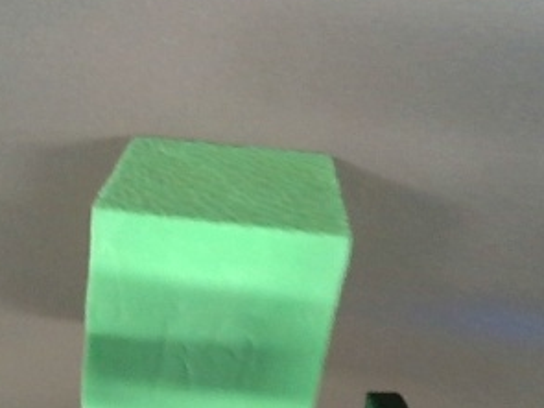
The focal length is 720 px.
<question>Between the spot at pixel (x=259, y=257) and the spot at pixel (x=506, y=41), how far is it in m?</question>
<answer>The distance is about 0.101 meters.</answer>
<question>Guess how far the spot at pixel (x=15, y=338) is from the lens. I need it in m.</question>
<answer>Maybe 0.247 meters.</answer>
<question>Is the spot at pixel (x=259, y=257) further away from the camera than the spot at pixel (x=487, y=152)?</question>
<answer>No</answer>
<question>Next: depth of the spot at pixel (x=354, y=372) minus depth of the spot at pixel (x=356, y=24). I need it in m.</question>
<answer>Estimated 0.045 meters.</answer>
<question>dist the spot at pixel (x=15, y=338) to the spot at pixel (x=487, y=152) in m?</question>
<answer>~0.169 meters</answer>
